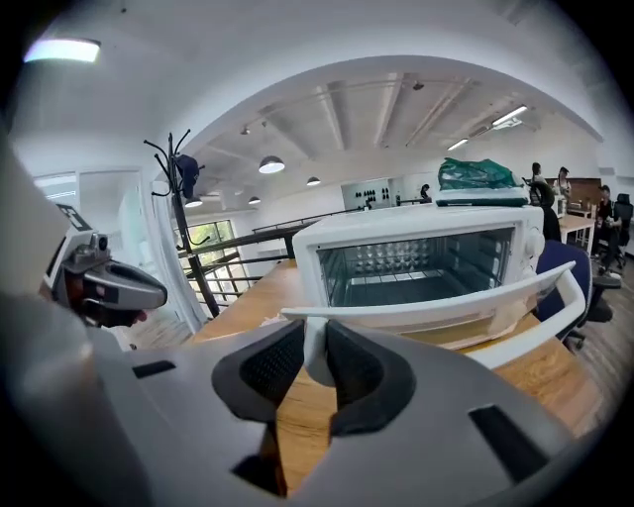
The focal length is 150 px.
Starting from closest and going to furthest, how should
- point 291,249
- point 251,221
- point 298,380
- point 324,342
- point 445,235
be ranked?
point 324,342 < point 445,235 < point 298,380 < point 291,249 < point 251,221

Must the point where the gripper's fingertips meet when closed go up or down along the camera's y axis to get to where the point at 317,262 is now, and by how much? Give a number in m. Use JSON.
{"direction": "up", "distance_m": 0.035}

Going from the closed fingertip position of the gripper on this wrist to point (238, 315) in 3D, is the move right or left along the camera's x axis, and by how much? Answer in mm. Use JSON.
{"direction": "left", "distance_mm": 281}

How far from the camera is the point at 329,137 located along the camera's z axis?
4.072 meters

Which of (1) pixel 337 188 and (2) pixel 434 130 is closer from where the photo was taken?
(2) pixel 434 130

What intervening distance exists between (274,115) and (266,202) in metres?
4.106

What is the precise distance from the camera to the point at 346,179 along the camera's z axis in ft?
17.663

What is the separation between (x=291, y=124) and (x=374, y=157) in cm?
328.7

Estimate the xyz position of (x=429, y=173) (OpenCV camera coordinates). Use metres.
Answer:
(4.168, -2.832, 4.455)

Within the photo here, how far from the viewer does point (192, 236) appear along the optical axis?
490.6 centimetres

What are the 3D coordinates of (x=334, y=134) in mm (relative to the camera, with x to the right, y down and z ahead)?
(512, -3550, 3909)

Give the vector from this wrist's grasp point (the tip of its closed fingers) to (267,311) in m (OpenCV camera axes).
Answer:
(-0.165, 0.161, 0.374)

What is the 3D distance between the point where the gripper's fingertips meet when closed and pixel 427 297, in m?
0.329

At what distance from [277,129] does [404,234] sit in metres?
4.377

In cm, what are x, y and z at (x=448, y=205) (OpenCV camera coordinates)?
(22.1, -7.5, 20.0)

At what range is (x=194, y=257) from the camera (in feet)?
2.396

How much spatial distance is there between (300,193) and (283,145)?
240.3cm

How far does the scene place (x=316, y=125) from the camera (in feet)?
11.154

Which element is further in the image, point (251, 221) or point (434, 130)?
point (251, 221)

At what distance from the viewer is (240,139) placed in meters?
3.015

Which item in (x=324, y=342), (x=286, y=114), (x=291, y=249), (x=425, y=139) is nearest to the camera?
(x=324, y=342)

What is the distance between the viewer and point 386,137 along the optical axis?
402.6cm

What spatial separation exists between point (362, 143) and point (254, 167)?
393.5 cm

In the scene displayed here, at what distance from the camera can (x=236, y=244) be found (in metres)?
1.307

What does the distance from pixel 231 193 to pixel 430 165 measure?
7689mm

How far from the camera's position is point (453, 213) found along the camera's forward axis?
14.2cm

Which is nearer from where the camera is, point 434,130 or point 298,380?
point 298,380
